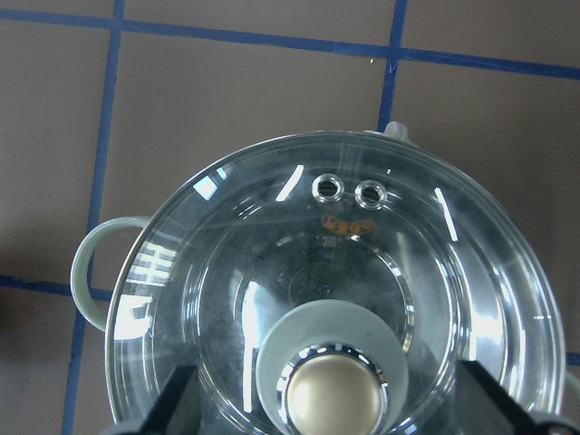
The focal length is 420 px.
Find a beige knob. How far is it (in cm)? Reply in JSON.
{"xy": [333, 396], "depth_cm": 15.6}
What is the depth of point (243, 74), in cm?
36.1
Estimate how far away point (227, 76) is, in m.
0.36
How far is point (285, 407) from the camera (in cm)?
16.3
